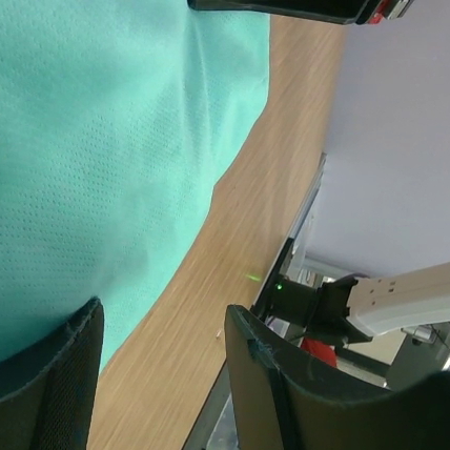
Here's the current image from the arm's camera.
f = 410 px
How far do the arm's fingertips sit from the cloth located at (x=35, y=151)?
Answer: Measured from the fingertips, the cloth located at (x=35, y=151) is 7.0 cm away.
